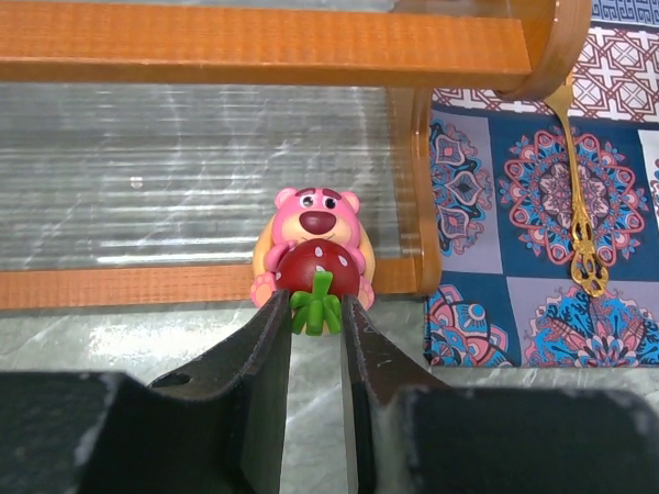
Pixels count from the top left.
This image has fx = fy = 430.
Looking at this photo, what's the depth of the surface at (x=199, y=24), in cm?
12.0

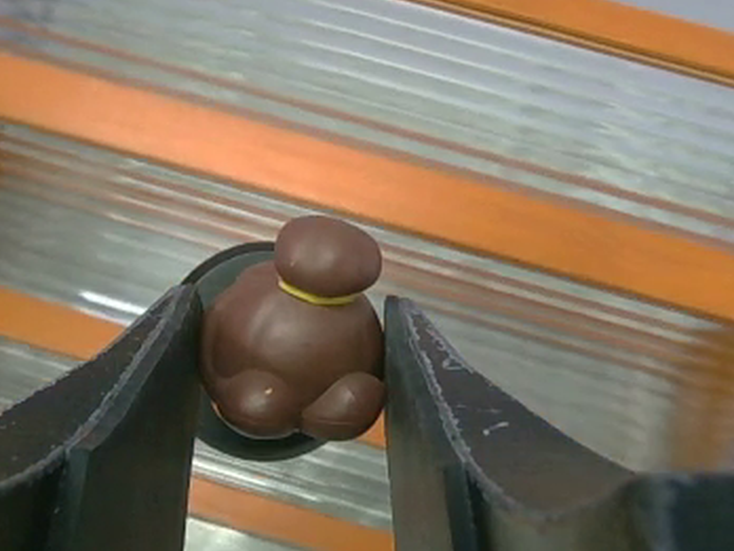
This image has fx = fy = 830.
Looking at this photo, what's the depth of the surface at (x=344, y=41), in cm?
28.8

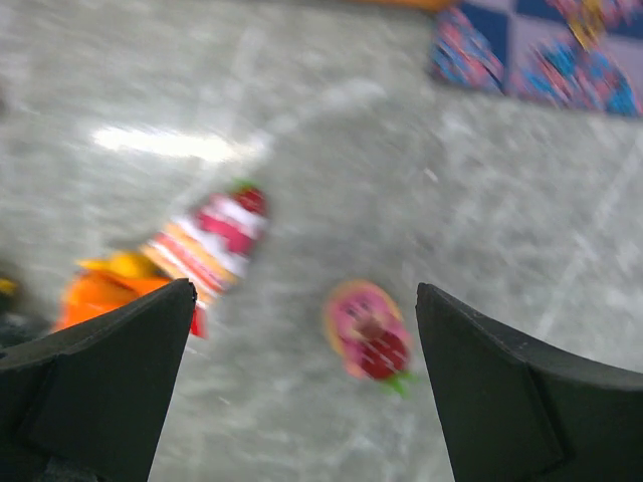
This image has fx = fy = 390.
Looking at this photo, what's the depth of the surface at (x=421, y=354), in cm?
29.6

